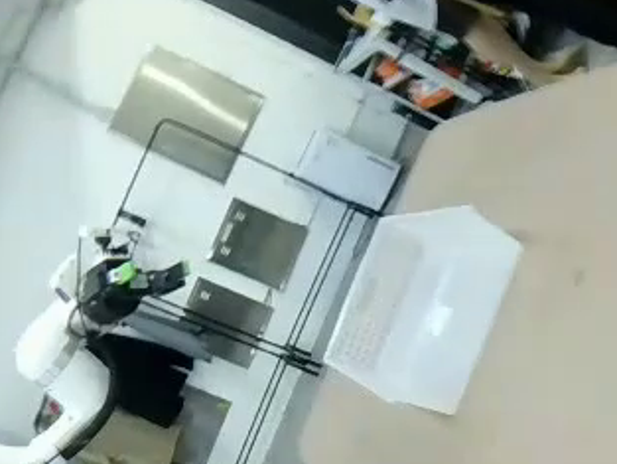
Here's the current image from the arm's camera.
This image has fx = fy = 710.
The basket at pixel [379, 318] lies at a distance from the spot at pixel [385, 194] of about 3.31 m.
The basket at pixel [379, 318] sits 0.95 m from the camera.
Measured from the camera, the spot at pixel [385, 194] is 4.22 m away.
The distance separating the spot at pixel [342, 251] and the spot at pixel [276, 320] is roughly 0.57 m.
From the camera's viewpoint, the farther of the spot at pixel [342, 251] and the spot at pixel [432, 425] is the spot at pixel [342, 251].
